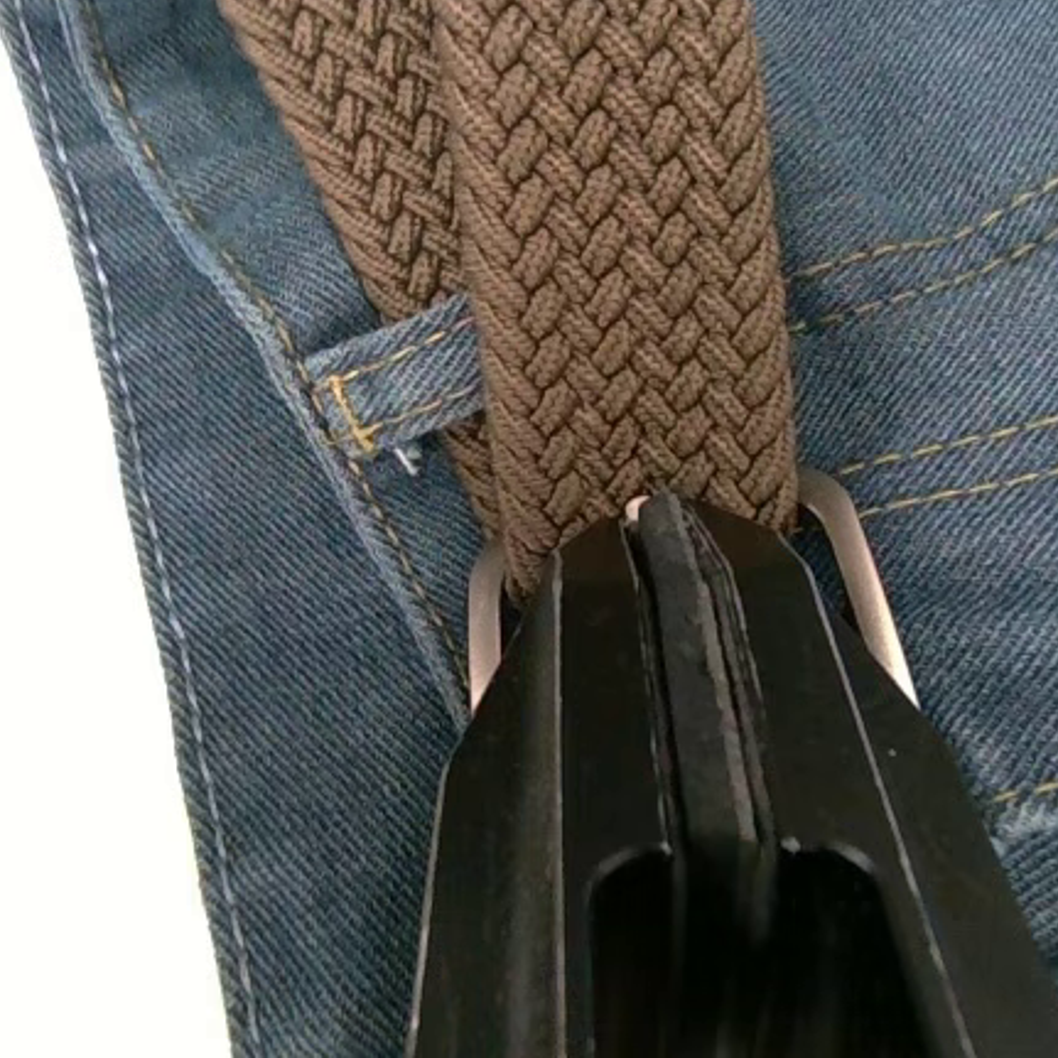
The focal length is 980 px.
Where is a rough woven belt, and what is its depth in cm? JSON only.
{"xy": [509, 65], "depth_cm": 9.2}
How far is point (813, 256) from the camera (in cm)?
11.6
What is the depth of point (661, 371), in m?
0.094
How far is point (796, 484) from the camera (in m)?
0.098
